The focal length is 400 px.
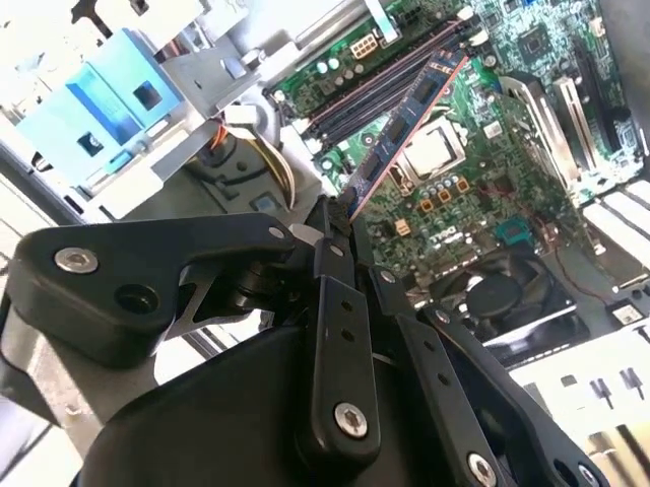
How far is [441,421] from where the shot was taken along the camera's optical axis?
0.070 meters

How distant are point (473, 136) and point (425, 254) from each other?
4.89 inches

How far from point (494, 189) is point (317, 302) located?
1.096ft

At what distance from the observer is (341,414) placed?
0.063m

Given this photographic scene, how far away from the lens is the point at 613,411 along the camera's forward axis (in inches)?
20.12

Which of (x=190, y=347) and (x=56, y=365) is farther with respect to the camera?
(x=190, y=347)

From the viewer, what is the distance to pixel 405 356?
86 mm

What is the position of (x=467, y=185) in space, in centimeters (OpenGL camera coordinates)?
(13.1, 5.2, -36.5)

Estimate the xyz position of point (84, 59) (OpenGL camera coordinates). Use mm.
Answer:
(-118, 90, -196)

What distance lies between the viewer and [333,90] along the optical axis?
32.9 cm

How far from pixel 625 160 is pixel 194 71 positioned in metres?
0.367

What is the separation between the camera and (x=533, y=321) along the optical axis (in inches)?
10.75

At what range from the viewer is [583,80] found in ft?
1.047

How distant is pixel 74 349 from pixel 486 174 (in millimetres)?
366

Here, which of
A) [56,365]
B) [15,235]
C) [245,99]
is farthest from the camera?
[245,99]

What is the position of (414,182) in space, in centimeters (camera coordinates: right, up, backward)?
(8.4, 5.6, -36.9)

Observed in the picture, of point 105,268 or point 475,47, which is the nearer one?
point 105,268

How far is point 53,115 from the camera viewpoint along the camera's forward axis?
20.0 centimetres

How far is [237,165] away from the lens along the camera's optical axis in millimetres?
383

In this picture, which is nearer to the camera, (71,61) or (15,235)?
(71,61)

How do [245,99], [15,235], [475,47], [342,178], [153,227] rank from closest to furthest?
[153,227] < [15,235] < [475,47] < [245,99] < [342,178]

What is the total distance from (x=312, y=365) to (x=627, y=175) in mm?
411

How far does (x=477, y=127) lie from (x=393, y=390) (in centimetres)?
31.8
